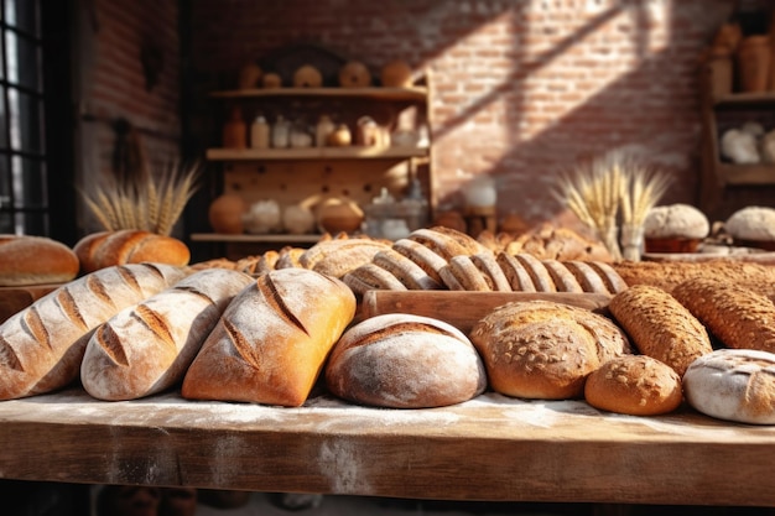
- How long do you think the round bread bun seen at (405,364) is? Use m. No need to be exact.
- 0.2 metres
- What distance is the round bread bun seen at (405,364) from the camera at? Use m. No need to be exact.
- 1.2 metres
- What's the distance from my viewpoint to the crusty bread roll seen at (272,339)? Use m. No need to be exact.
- 1.2 metres
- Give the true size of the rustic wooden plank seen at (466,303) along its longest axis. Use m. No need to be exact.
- 0.4 metres
